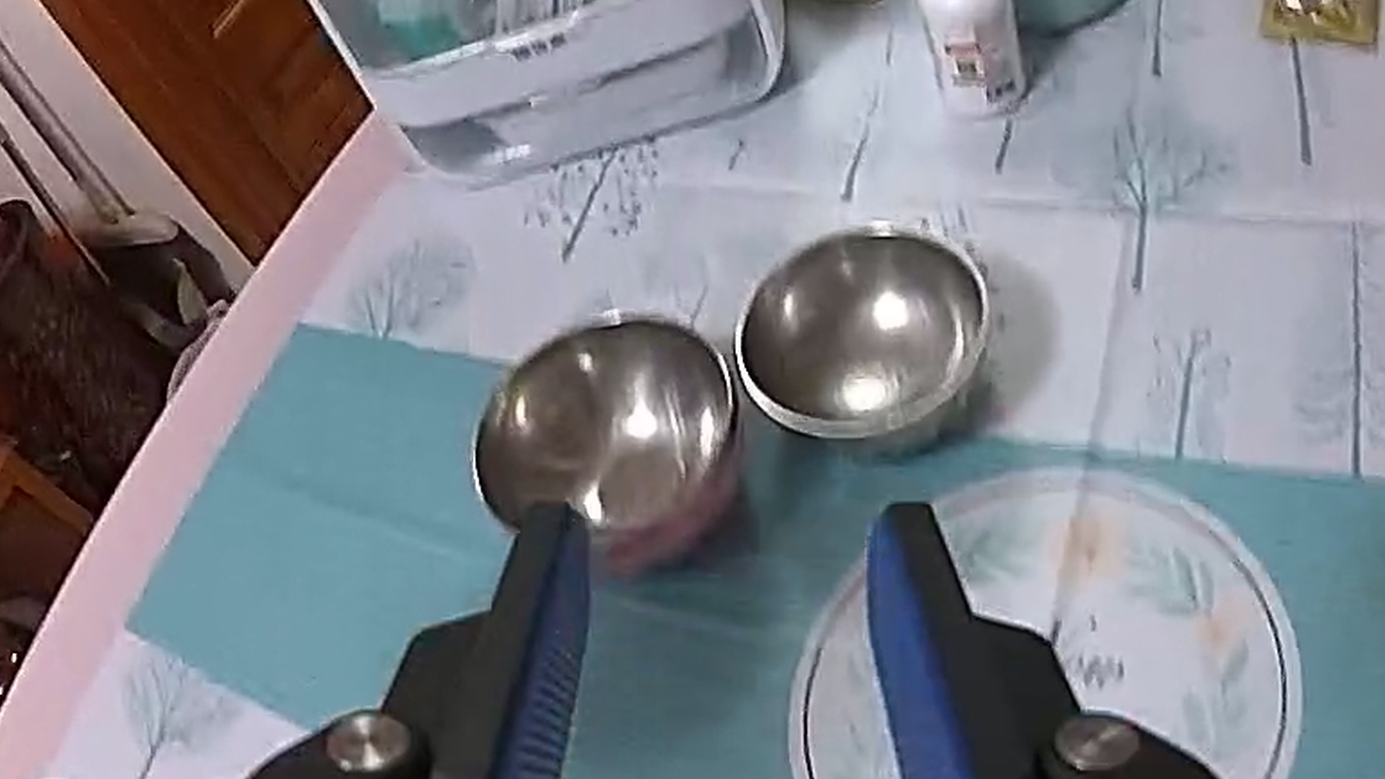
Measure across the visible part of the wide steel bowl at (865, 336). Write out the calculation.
Real size ≈ 10.9 cm
Edge pixels: (744, 316), (983, 351)
Size in the image = √((983 − 744)² + (351 − 316)²) = 242 px
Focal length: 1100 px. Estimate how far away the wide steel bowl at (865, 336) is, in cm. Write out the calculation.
Distance = focal length × real size ÷ size in the image = 1100 × 10.9 ÷ 242 = 49.5 cm
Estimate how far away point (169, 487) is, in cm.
61.9
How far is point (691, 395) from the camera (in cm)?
48.2
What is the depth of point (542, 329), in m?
0.609
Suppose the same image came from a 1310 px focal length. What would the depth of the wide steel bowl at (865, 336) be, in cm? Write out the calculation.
Distance = focal length × real size ÷ size in the image = 1310 × 10.9 ÷ 242 = 59.0 cm
